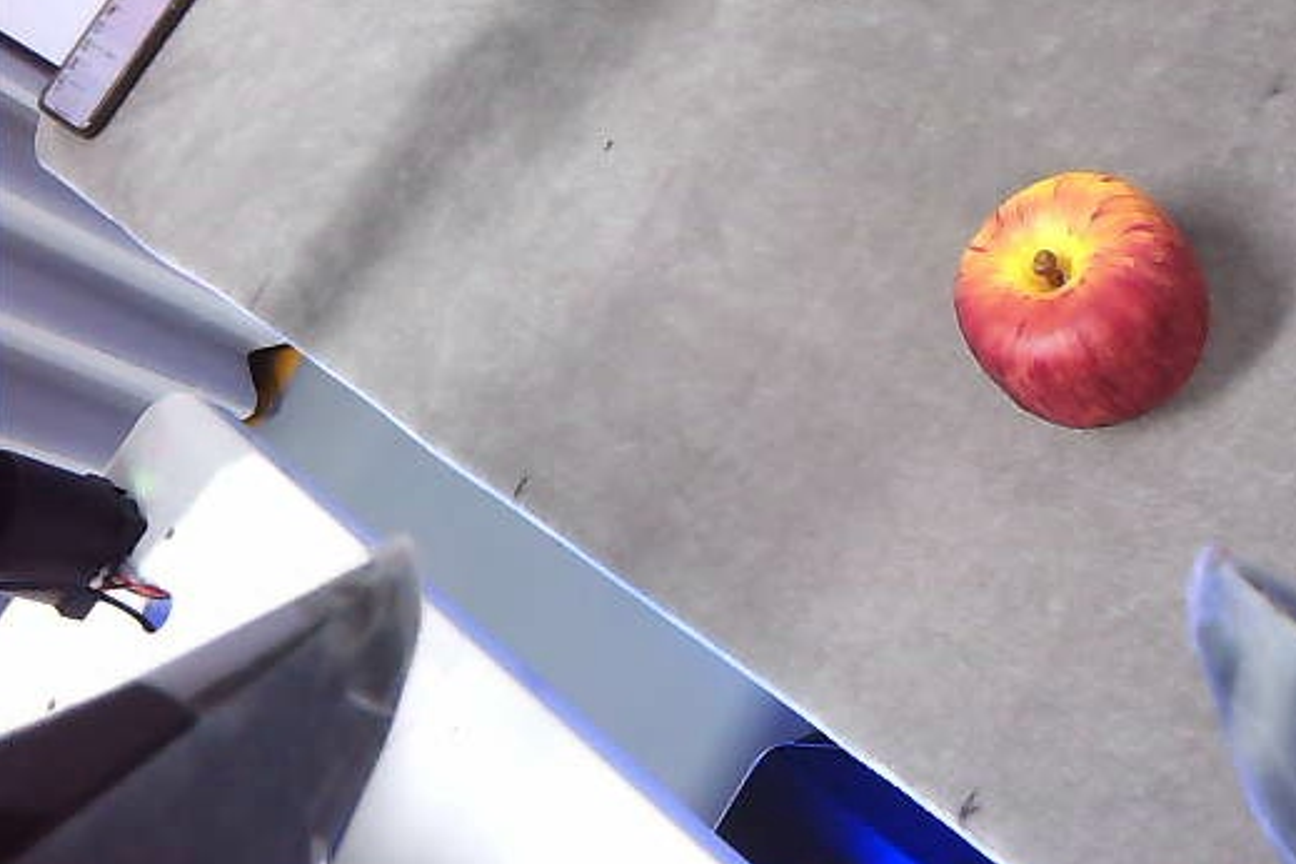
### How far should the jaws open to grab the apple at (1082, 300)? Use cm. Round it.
A grasp on the apple at (1082, 300) requires a jaw opening of about 8 centimetres.

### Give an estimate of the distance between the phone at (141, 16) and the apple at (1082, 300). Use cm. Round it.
The estimated distance from the apple at (1082, 300) to the phone at (141, 16) is 69 centimetres.

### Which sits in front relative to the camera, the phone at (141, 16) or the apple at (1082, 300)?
Weighing the phone at (141, 16) against the apple at (1082, 300) for camera distance, the nearer is the apple.

